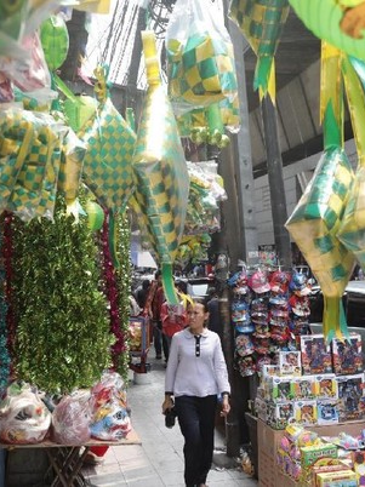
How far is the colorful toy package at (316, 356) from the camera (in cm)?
457.4
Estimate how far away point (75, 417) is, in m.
3.834
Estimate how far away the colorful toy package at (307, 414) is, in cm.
419.9
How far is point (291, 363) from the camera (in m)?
4.477
